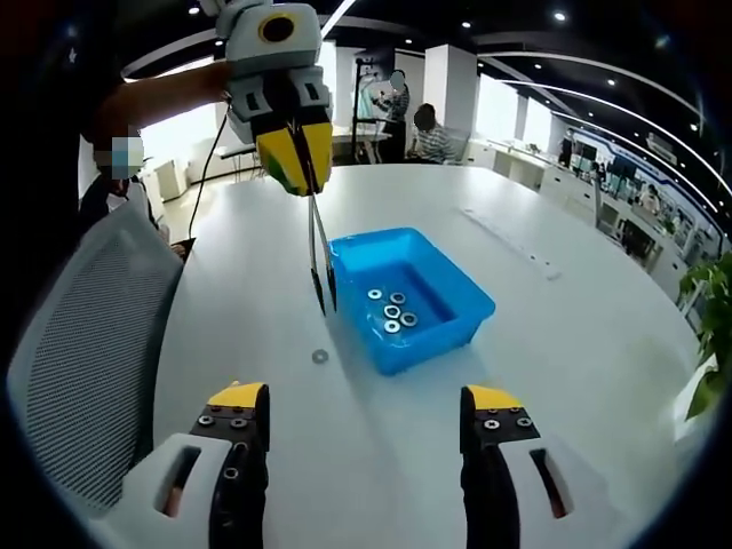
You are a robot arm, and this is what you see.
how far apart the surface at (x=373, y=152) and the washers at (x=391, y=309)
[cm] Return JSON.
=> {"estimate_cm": 236.7}
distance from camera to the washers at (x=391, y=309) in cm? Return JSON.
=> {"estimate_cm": 26.7}
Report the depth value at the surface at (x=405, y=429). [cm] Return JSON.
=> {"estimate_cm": 16.4}
